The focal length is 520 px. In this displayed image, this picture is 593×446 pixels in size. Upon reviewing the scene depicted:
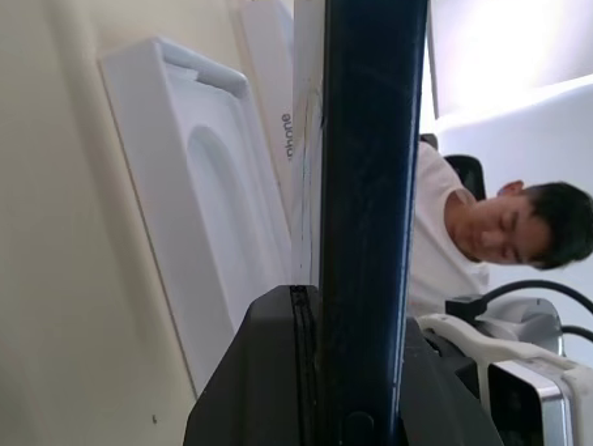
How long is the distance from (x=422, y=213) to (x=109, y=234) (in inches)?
35.90

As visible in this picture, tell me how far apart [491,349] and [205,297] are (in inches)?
5.31

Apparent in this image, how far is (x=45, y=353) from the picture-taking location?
0.143 meters

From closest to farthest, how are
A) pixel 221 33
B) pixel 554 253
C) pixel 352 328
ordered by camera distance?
pixel 352 328
pixel 221 33
pixel 554 253

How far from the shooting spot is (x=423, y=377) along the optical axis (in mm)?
71

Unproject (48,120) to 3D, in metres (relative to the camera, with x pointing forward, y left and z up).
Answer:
(0.174, 0.085, 0.035)

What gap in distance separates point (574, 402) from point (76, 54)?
23.2 cm

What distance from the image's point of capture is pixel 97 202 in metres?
0.190

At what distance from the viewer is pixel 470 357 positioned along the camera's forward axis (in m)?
0.244

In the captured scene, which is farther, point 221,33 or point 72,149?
point 221,33

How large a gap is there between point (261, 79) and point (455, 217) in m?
0.740

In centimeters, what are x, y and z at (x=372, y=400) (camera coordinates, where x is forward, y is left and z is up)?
(5.9, -0.9, -2.1)

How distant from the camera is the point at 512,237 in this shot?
0.981 metres

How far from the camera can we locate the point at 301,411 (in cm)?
6.3

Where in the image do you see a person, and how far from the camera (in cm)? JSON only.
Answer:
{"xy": [500, 225], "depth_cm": 98.8}

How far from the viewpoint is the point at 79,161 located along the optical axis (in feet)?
0.607

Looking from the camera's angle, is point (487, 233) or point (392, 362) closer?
point (392, 362)

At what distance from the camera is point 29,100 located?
16.7cm
